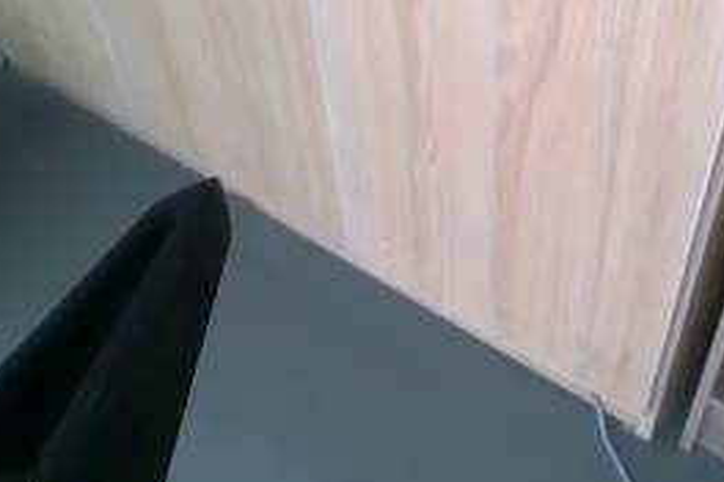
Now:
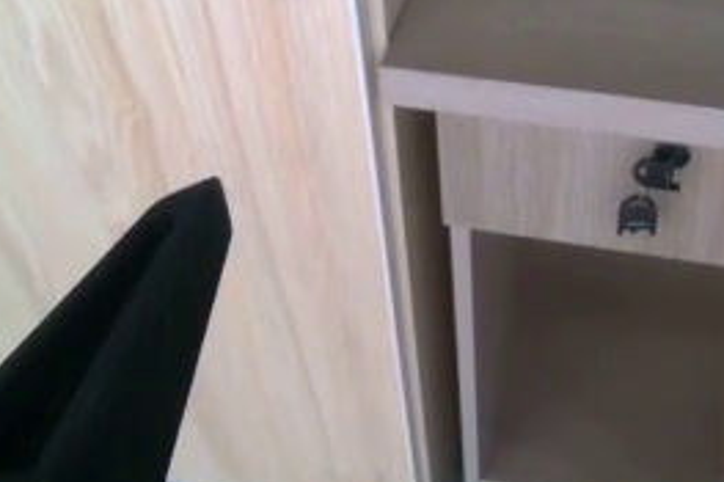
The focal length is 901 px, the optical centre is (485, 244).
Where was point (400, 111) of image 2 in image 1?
out of view
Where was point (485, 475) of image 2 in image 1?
[717, 392]
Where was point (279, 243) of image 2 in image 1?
[632, 98]
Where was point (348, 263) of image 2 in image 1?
[684, 131]
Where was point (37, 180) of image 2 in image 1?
out of view
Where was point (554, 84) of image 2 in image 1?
out of view
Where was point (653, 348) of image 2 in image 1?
out of view
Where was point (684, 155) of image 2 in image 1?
out of view
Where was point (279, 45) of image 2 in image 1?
out of view
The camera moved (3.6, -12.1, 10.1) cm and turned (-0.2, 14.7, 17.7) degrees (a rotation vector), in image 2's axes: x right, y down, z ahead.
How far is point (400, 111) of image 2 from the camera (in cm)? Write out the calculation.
In image 1: out of view, so can't triangulate
Depth by eye ~ 53.7 cm
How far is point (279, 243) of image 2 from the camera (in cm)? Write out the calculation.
In image 1: (632, 98)
Lens distortion: small
Corrected for the turn = (632, 98) rotated by (0.2, -14.7, -17.7) degrees = (351, 93)
Disparity in y = 93 - 243 = -150 px
Pixels from centre = 93 - 244 = -151 px
Depth = (focal length * move down - pixels from centre * move ahead) / disparity = (901 * (-12.1) - (-151) * 10.1) / (-150) = (-10902.1 - (-1525.1)) / (-150) = -9377 / (-150) = 62.5 cm
